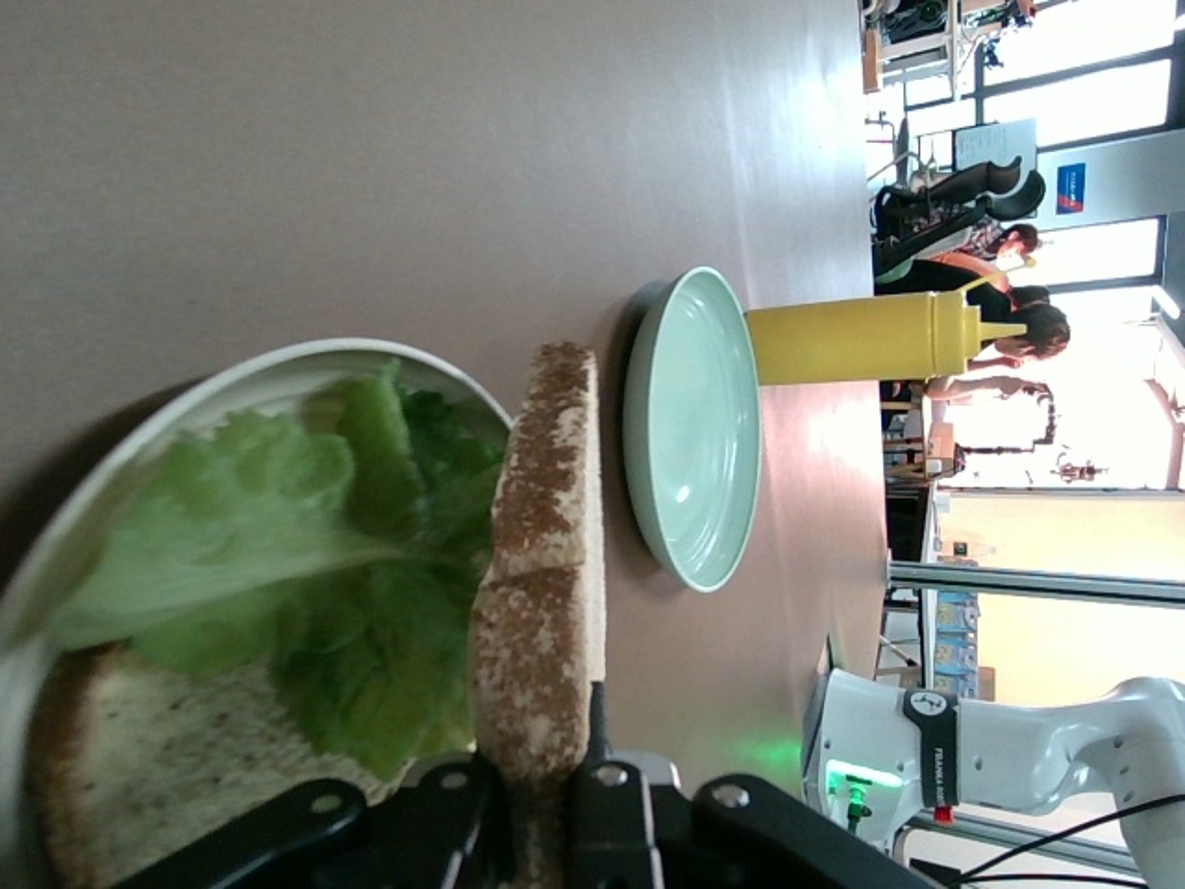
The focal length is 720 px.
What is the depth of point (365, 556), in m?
0.20
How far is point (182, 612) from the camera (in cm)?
16.1
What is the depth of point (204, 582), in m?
0.16
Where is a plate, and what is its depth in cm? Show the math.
Location: (693, 408)
Opposite edges: (691, 271), (691, 588)
Size in pixels = 588 − 271 = 317 px
True size ≈ 19.9 cm
Distance from the camera = focal length × true size / size in pixels = 720 × 19.9 / 317 = 45.2 cm
